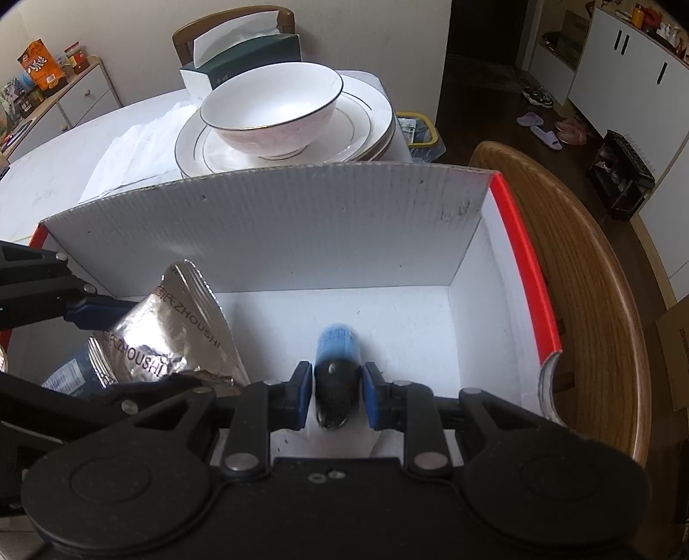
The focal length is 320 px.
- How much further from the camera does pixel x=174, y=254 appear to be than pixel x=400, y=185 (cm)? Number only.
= 4.3
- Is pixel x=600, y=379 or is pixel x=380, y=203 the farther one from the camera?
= pixel x=600, y=379
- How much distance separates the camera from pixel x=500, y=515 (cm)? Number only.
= 3.8
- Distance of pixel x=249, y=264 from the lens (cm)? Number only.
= 20.0
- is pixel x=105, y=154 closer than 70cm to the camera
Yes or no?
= Yes.
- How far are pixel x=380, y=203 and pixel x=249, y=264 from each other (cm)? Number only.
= 9.4
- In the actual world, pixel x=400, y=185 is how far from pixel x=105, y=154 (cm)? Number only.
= 46.5
